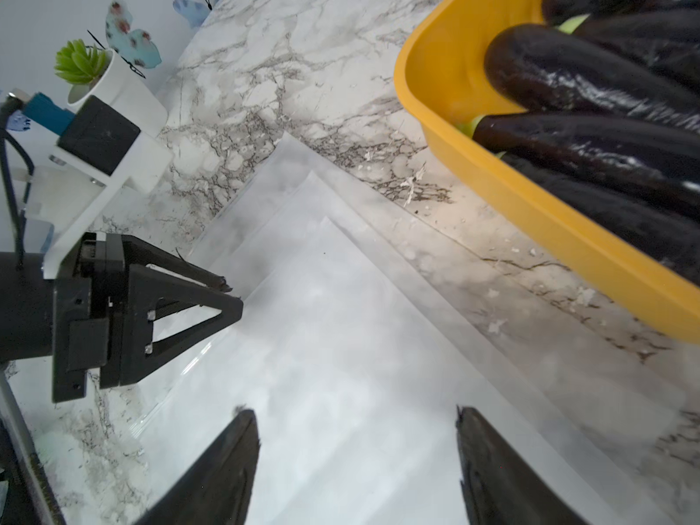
- nearer of the surface at (x=155, y=106) and the surface at (x=653, y=256): the surface at (x=653, y=256)
- depth order the surface at (x=432, y=325) vs the surface at (x=518, y=417) - farther: the surface at (x=432, y=325)
- the surface at (x=631, y=491) z distance from camera: 13.5 cm
